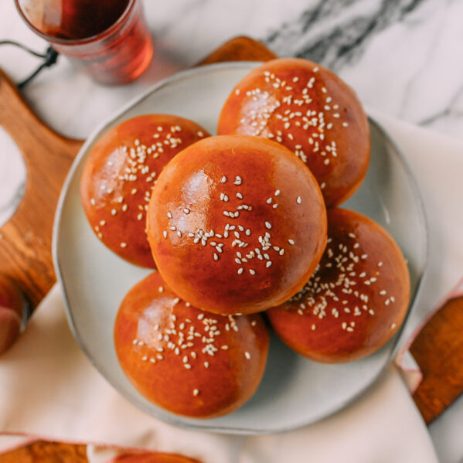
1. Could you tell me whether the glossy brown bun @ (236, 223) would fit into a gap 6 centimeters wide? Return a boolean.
False
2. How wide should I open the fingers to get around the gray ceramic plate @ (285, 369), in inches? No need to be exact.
10 inches.
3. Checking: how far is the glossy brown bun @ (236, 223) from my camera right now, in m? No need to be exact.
0.42 meters.
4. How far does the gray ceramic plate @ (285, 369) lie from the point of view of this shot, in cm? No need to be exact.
52 centimeters.
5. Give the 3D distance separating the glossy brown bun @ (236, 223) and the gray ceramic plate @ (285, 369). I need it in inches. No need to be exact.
6 inches.
